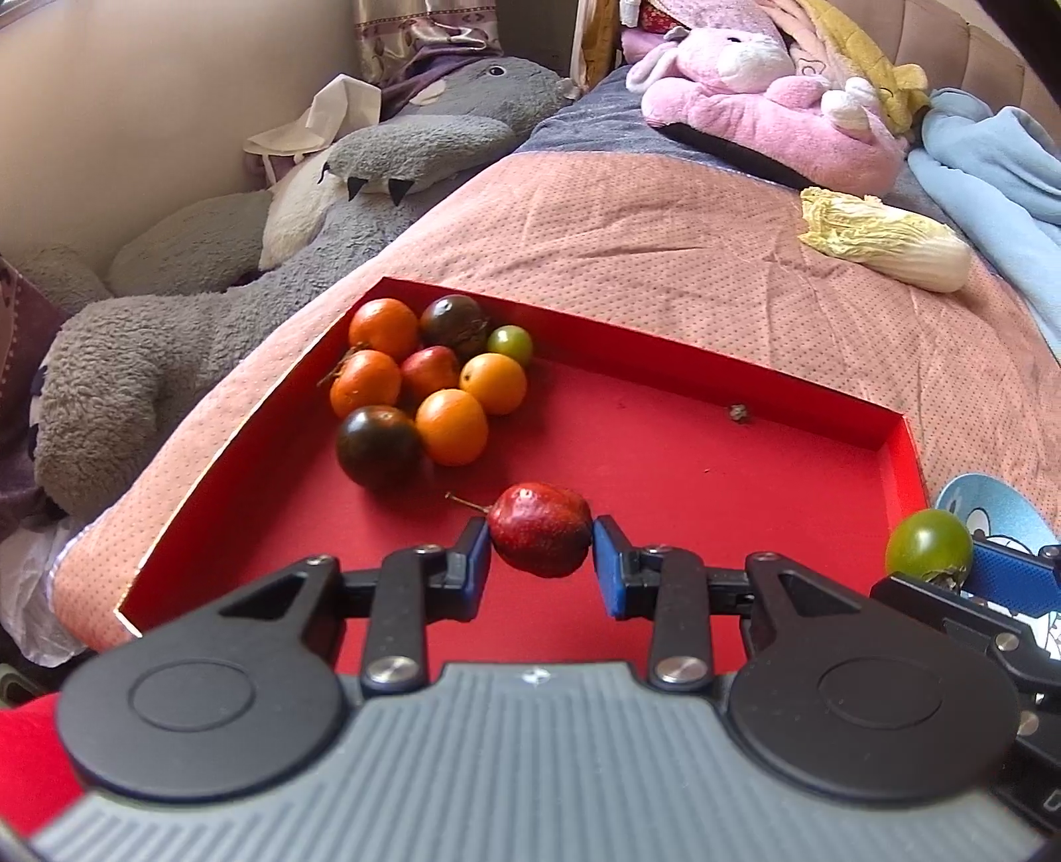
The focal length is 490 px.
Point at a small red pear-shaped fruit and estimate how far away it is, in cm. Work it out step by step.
Location: (540, 531)
Endpoints: (527, 574), (549, 484)
Apparent size = √((549 − 527)² + (574 − 484)²) = 93 px
Real size ≈ 2.7 cm
Depth = focal length × real size ÷ apparent size = 490 × 2.7 ÷ 93 = 14.2 cm
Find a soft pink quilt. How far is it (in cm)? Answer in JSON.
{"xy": [664, 233], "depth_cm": 39.5}
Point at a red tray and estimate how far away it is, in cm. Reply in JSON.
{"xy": [664, 458], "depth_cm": 24.5}
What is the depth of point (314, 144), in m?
0.907
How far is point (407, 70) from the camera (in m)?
1.062
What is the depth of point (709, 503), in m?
0.229
